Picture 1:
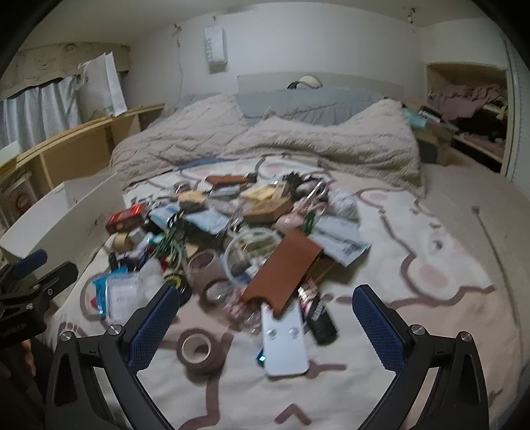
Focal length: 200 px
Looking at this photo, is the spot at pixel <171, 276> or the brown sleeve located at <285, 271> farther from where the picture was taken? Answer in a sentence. The spot at pixel <171, 276> is more distant.
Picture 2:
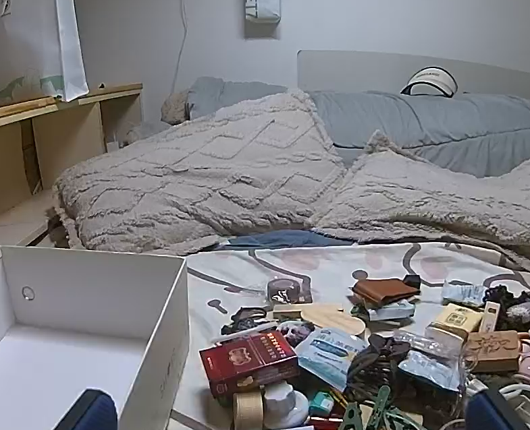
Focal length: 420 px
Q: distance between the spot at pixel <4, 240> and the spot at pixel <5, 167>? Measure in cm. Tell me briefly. About 34.6 centimeters, straight-line.
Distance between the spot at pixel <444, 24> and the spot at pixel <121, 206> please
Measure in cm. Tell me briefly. 122.9 centimeters or so.
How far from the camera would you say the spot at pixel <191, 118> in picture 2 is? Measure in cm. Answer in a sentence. I'd say 107.6 centimeters.
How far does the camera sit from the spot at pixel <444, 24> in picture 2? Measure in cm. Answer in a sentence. It's 126.3 centimeters away.
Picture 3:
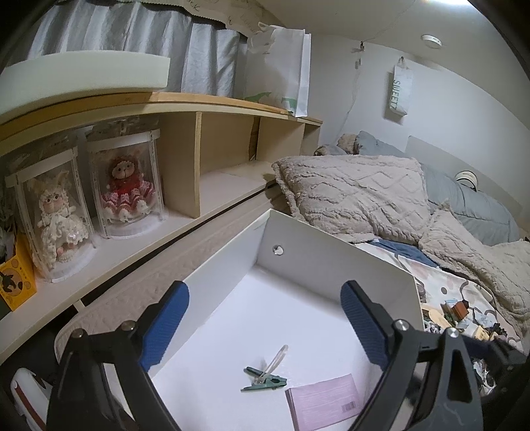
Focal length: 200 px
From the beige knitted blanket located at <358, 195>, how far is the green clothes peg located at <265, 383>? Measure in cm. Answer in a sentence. It comes to 54.8 centimeters.
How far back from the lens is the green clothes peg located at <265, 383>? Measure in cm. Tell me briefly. 18.9 centimeters from the camera.
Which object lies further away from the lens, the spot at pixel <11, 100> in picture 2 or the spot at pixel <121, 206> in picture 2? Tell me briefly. The spot at pixel <11, 100> in picture 2, by depth.
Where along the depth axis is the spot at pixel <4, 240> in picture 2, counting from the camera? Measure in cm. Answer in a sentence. It's about 79.6 centimeters away.
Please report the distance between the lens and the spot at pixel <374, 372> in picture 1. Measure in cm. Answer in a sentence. The depth is 13.3 centimeters.
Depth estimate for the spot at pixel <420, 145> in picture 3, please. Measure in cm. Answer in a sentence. The depth is 88.0 centimeters.
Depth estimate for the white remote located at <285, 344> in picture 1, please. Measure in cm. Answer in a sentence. The depth is 16.7 centimeters.
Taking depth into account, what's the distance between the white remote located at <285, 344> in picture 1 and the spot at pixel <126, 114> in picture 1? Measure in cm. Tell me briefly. Somewhere around 124.9 centimeters.
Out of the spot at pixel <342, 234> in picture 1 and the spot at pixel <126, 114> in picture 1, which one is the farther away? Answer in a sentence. That's the spot at pixel <126, 114> in picture 1.
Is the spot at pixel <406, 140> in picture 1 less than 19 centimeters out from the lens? No.
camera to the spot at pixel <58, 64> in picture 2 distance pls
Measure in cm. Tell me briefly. Estimated at 86.2 centimeters.
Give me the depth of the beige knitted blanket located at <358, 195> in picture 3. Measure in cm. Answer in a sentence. It's roughly 56.6 centimeters from the lens.
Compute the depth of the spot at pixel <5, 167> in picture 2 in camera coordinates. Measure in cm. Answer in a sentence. That's 102.7 centimeters.
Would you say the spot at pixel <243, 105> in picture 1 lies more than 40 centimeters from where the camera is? Yes.
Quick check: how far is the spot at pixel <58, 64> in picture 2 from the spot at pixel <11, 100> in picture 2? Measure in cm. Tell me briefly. 16.4 centimeters or so.
